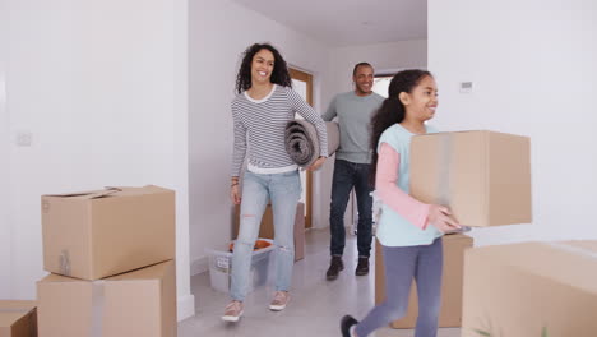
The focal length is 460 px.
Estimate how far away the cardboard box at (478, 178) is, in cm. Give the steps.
Edges: (410, 179), (531, 179)
Real size ≈ 32.1 cm
Size in pixels = 531 - 410 = 121 px
Distance from the camera = focal length * real size / size in pixels = 460 * 32.1 / 121 = 122.0 cm
